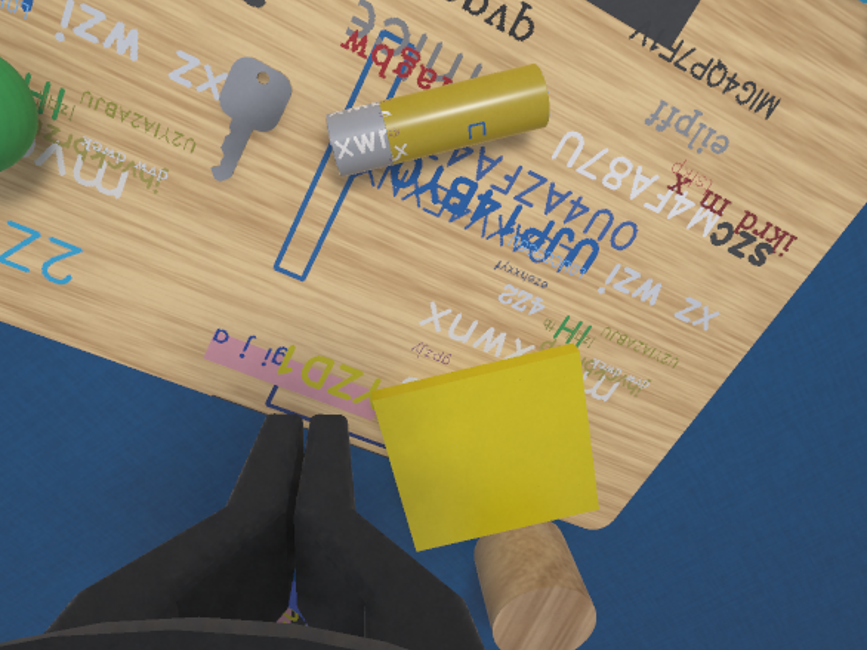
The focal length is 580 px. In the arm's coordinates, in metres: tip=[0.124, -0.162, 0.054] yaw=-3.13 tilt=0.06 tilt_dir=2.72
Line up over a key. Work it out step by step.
Key: at (249, 108)
Where the gripper would land: (326, 228)
Offset right in the image ≈ -0.026 m
Offset up in the image ≈ 0.042 m
Image right, in the arm's axes = (cos(yaw), sin(yaw)) = (cos(-3.13), sin(-3.13)) = (-1.000, -0.012)
Image up, in the arm's axes = (-sin(yaw), cos(yaw)) = (0.012, -1.000)
Move = offset right · image right + offset up · image up = -0.026 · (-1.000, -0.012) + 0.042 · (0.012, -1.000) = (0.027, -0.042) m
Target = tip + move = (0.124, -0.162) + (0.027, -0.042) = (0.151, -0.204) m
Length of the move = √(0.027² + (-0.042)²) = 0.050 m
Already lined up (within 0.02 m)? 0.050 ≥ 0.02, so no
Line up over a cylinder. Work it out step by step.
Cylinder: at (533, 592)
Where the gripper would land: (326, 228)
Offset right in the image ≈ 0.085 m
Offset up in the image ≈ -0.144 m
Image right, in the arm's axes = (cos(yaw), sin(yaw)) = (cos(-3.13), sin(-3.13)) = (-1.000, -0.012)
Image up, in the arm's axes = (-sin(yaw), cos(yaw)) = (0.012, -1.000)
Move = offset right · image right + offset up · image up = 0.085 · (-1.000, -0.012) + (-0.144) · (0.012, -1.000) = (-0.087, 0.143) m
Target = tip + move = (0.124, -0.162) + (-0.087, 0.143) = (0.037, -0.019) m
Length of the move = √((-0.087)² + 0.143²) = 0.167 m
Already lined up (within 0.02 m)? 0.167 ≥ 0.02, so no
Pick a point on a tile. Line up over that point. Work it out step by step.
Tile: at (490, 446)
Where the gripper would land: (326, 228)
Offset right in the image ≈ 0.070 m
Offset up in the image ≈ -0.095 m
Image right, in the arm's axes = (cos(yaw), sin(yaw)) = (cos(-3.13), sin(-3.13)) = (-1.000, -0.012)
Image up, in the arm's axes = (-sin(yaw), cos(yaw)) = (0.012, -1.000)
Move = offset right · image right + offset up · image up = 0.070 · (-1.000, -0.012) + (-0.095) · (0.012, -1.000) = (-0.071, 0.094) m
Target = tip + move = (0.124, -0.162) + (-0.071, 0.094) = (0.053, -0.068) m
Length of the move = √((-0.071)² + 0.094²) = 0.118 m
Already lined up (within 0.02 m)? 0.118 ≥ 0.02, so no
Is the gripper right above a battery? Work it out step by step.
Battery: at (438, 119)
Where the gripper would land: (326, 228)
Offset right in the image ≈ 0.036 m
Offset up in the image ≈ 0.044 m
Image right, in the arm's axes = (cos(yaw), sin(yaw)) = (cos(-3.13), sin(-3.13)) = (-1.000, -0.012)
Image up, in the arm's axes = (-sin(yaw), cos(yaw)) = (0.012, -1.000)
Move = offset right · image right + offset up · image up = 0.036 · (-1.000, -0.012) + 0.044 · (0.012, -1.000) = (-0.035, -0.044) m
Target = tip + move = (0.124, -0.162) + (-0.035, -0.044) = (0.089, -0.206) m
Length of the move = √((-0.035)² + (-0.044)²) = 0.056 m
Lined up (within 0.02 m)? 0.056 ≥ 0.02, so no
